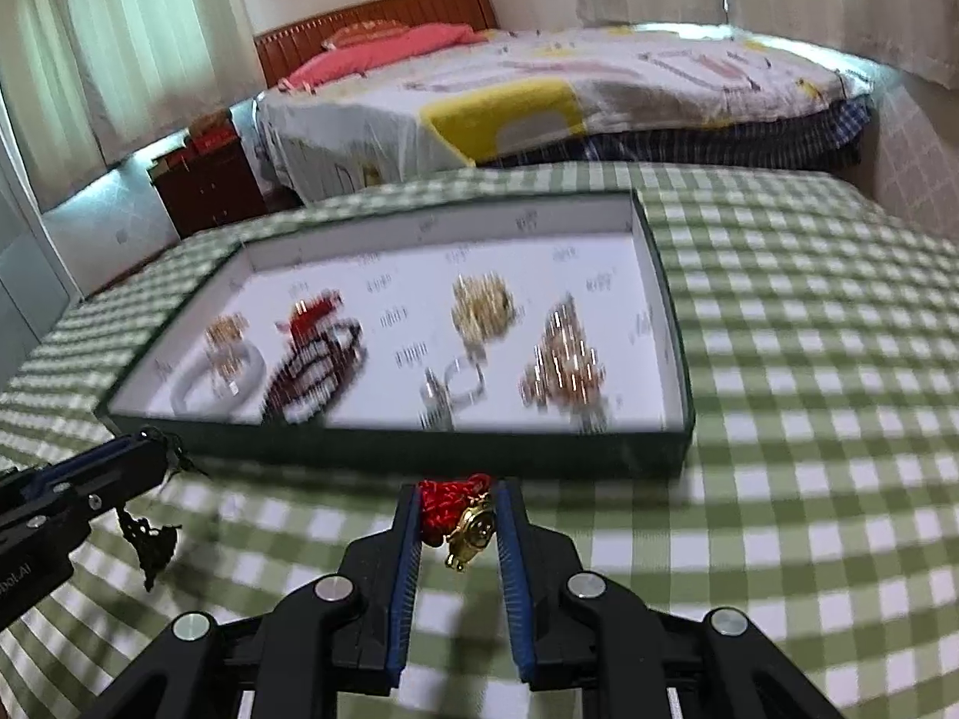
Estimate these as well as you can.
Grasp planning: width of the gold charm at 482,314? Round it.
Best guess: 3 centimeters.
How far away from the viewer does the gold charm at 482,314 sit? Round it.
Maybe 25 centimeters.
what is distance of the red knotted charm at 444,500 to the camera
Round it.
It's roughly 12 centimeters from the lens.
